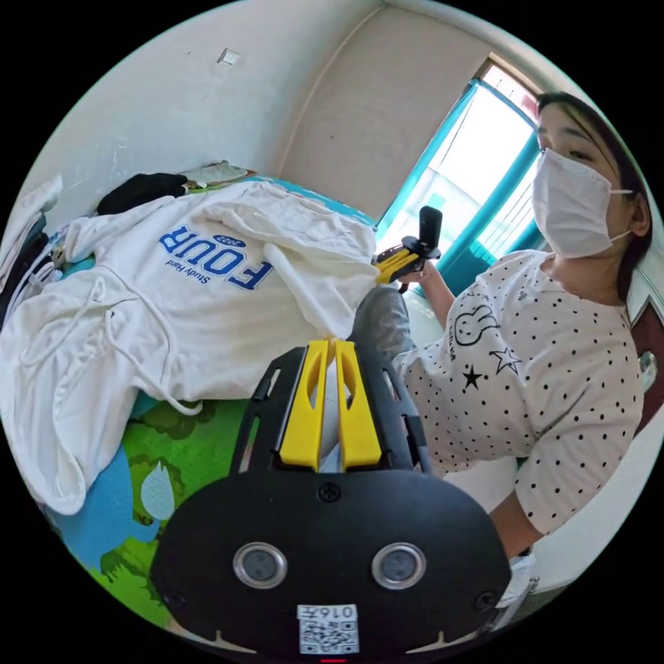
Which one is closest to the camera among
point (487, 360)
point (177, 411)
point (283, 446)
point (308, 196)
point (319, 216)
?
point (283, 446)

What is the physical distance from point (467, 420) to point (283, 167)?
207.6cm

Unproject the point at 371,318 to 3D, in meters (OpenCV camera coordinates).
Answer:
(0.112, -0.059, 0.591)

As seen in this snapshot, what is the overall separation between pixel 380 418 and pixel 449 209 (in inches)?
81.40

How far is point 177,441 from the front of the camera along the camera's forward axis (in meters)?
0.16

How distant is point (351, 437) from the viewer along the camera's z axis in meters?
0.07

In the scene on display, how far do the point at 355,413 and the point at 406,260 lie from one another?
37.5cm

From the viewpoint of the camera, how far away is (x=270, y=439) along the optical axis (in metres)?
0.06

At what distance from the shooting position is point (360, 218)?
2.338 ft

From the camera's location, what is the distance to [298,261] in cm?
38.4

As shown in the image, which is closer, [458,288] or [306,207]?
[306,207]

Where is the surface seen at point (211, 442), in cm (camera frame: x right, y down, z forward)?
(-14.0, 11.8, 17.6)

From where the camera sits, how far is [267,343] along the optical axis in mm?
272

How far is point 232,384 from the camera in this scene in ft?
0.71

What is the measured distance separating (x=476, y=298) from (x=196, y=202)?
0.74 m

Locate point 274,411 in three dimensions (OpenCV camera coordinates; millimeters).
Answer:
(-25, 30, 75)

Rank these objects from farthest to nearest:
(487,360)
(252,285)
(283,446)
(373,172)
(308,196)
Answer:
(373,172) > (308,196) > (252,285) > (487,360) > (283,446)

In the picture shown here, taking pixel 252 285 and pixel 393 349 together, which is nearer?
pixel 252 285

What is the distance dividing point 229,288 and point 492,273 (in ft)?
1.59

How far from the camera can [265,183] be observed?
1.980 feet

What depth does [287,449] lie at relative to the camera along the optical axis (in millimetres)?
62

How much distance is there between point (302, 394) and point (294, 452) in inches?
1.06

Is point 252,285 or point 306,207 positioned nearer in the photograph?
point 252,285
